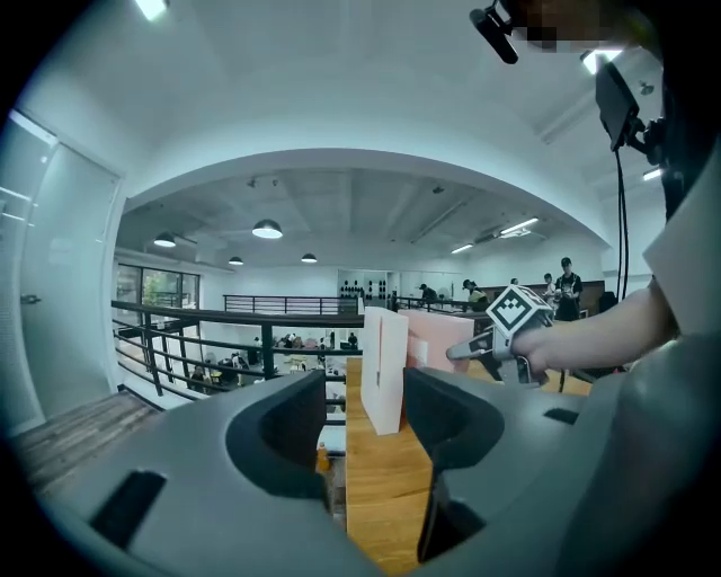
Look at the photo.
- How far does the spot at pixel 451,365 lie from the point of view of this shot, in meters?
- Estimated at 0.331 meters.
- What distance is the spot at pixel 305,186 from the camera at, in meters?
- I'd estimate 3.441 meters.
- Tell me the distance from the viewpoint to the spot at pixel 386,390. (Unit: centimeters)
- It's roughly 36.5 centimeters from the lens.
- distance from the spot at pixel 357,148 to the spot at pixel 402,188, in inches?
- Somewhere around 120.2 inches.
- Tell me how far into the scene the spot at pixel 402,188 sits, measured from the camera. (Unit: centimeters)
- 357.5 centimeters, roughly.
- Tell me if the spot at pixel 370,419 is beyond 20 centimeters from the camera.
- Yes
